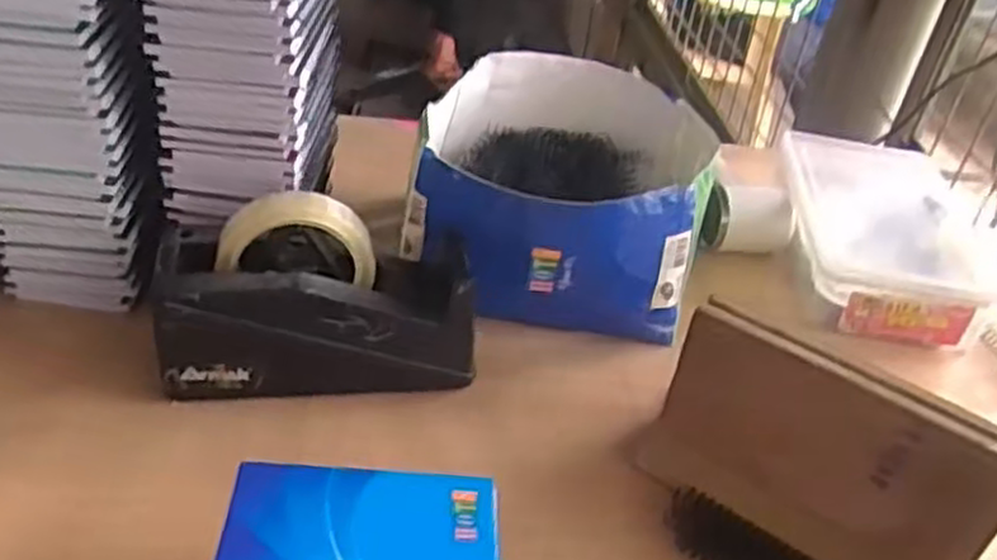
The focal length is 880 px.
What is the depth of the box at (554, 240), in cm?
72.0
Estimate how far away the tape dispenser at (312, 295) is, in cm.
58.8
